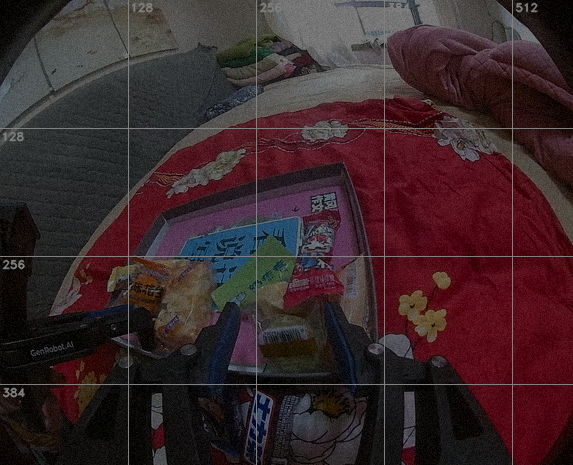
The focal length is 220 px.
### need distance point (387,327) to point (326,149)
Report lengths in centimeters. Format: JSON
{"estimate_cm": 29}

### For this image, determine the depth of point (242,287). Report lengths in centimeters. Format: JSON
{"estimate_cm": 18}

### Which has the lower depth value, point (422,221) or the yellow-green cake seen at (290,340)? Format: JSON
{"estimate": "yellow-green cake seen at (290,340)"}

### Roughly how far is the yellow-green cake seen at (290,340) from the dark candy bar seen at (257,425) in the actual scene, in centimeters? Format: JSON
{"estimate_cm": 7}

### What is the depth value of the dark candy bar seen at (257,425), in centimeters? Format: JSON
{"estimate_cm": 11}

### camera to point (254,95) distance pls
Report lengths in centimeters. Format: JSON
{"estimate_cm": 109}

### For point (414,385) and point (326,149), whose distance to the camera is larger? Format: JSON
{"estimate": "point (326,149)"}

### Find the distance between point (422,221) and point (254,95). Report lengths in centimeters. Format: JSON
{"estimate_cm": 134}

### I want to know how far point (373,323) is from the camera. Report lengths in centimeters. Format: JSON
{"estimate_cm": 12}

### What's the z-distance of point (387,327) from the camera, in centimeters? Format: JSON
{"estimate_cm": 14}

